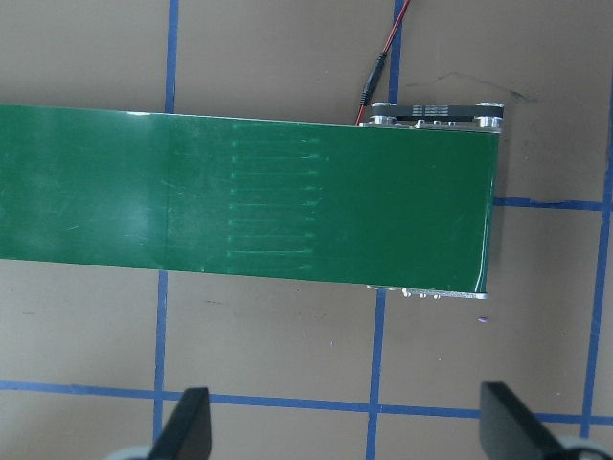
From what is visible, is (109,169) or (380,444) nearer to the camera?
(109,169)

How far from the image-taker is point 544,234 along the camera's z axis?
482 millimetres

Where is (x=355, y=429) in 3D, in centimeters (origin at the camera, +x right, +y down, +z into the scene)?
(5.1, 22.7, 50.1)

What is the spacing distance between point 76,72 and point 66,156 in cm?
12.2

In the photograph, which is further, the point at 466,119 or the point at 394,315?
the point at 394,315

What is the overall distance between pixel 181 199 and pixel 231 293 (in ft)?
0.422

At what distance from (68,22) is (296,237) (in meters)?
0.346

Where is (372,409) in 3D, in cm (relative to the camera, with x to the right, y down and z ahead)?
(7.0, 20.3, 49.9)

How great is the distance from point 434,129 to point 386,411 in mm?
312

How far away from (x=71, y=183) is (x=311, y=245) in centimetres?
23.7

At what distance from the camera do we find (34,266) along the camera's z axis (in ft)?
1.635

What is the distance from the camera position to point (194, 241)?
42.2 centimetres

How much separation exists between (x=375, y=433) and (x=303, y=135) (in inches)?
13.40

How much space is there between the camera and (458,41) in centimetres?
47.1

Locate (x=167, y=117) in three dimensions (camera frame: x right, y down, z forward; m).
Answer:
(-0.135, -0.106, 0.417)

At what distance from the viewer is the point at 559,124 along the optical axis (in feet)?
1.555

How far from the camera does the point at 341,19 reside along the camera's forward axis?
0.472m

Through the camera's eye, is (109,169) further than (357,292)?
No

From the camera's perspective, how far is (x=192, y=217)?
422mm

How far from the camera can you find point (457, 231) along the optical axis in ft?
1.363

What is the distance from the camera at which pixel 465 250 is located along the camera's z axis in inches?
16.38
